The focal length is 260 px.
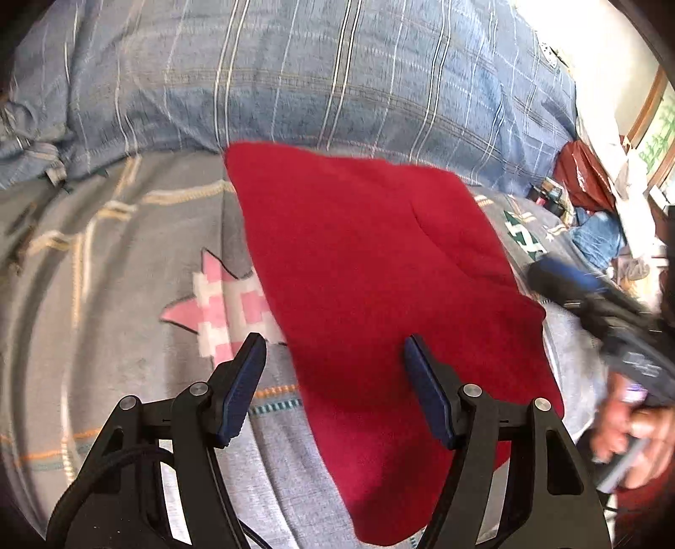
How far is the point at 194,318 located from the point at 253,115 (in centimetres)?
25.9

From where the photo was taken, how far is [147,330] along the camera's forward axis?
0.13 meters

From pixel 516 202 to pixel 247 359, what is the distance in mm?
550

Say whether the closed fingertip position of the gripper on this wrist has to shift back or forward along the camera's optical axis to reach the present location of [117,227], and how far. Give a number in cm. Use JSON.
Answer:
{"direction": "forward", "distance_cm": 3.6}

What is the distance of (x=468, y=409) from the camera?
2.50 inches

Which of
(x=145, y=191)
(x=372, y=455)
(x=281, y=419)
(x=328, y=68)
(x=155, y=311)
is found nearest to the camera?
(x=372, y=455)

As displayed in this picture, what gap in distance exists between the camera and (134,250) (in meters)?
0.16

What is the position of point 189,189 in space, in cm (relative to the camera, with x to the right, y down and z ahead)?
(-14.3, -8.7, 21.8)

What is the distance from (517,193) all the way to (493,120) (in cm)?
20.3

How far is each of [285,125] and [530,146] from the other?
1.711 feet

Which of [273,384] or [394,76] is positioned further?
[394,76]

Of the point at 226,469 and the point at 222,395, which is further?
the point at 226,469

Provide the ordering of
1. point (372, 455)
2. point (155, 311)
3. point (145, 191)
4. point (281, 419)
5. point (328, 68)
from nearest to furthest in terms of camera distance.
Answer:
point (372, 455) < point (281, 419) < point (155, 311) < point (145, 191) < point (328, 68)

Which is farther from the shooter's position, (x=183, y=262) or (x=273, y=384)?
(x=183, y=262)

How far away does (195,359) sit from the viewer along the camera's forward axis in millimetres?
133

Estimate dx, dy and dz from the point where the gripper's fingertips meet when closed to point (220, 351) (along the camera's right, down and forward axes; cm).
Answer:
(-6.8, 0.9, 1.0)

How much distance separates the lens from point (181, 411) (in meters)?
0.06

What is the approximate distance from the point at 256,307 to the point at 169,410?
0.10m

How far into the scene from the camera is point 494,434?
50mm

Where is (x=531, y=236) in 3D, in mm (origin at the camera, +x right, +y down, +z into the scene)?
(309, -65, 317)

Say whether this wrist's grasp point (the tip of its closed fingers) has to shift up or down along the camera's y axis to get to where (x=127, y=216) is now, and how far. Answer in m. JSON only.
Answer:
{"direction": "up", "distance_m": 0.091}

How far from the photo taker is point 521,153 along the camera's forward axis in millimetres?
402

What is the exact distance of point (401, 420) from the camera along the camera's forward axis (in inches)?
3.99

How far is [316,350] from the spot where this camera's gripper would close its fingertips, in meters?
0.01

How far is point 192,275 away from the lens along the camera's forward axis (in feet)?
0.54

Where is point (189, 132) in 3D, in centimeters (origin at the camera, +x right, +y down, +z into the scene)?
(-18.3, -18.4, 25.4)

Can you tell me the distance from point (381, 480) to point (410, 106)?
416 mm
